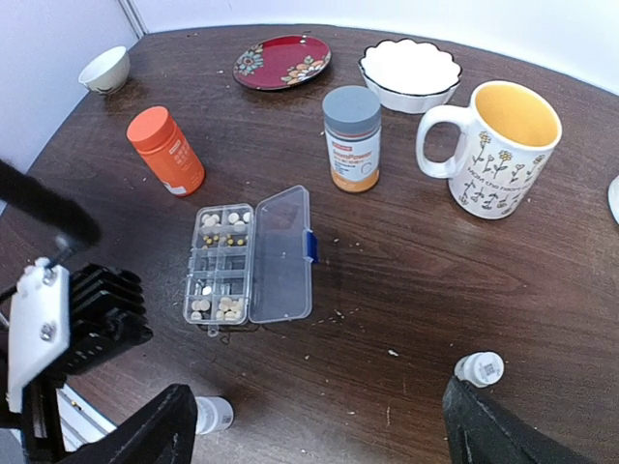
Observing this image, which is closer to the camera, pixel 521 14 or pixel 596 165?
pixel 596 165

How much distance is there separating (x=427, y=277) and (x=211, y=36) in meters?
0.636

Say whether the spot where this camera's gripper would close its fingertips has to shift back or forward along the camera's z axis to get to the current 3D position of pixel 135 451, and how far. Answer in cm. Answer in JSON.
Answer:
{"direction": "back", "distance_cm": 3.5}

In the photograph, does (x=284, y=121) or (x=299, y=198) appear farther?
(x=284, y=121)

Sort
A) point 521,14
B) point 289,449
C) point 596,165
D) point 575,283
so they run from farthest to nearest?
point 521,14
point 596,165
point 575,283
point 289,449

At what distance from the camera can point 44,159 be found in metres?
0.495

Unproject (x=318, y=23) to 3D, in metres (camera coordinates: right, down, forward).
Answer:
(0.009, -0.401, 0.554)

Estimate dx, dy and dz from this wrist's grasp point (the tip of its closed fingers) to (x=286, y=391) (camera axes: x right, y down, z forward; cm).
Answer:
(-2.6, 8.9, 17.6)

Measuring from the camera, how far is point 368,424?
24.6 cm

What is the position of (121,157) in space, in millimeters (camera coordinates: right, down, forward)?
(-301, -113, 445)

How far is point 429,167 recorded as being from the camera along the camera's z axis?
0.319m

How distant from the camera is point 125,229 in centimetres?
37.6

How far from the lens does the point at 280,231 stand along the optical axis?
316 mm

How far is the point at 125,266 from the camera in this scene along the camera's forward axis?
35.1 cm

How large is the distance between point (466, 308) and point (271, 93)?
0.389 meters

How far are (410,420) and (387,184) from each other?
243 mm

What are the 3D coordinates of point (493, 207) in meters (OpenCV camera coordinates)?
(0.178, -0.022, 0.292)

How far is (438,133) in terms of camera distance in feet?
1.257

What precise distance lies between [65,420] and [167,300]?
0.211 metres

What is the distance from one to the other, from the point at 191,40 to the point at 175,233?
493mm

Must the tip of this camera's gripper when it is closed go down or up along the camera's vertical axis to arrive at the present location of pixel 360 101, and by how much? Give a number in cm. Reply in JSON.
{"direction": "up", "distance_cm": 16.7}

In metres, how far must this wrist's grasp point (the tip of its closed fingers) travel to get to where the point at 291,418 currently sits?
0.199

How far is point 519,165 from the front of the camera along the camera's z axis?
233mm

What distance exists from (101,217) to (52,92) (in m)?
0.439

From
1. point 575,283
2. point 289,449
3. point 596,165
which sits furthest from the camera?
point 596,165

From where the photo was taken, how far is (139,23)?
0.676m

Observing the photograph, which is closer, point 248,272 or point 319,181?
point 248,272
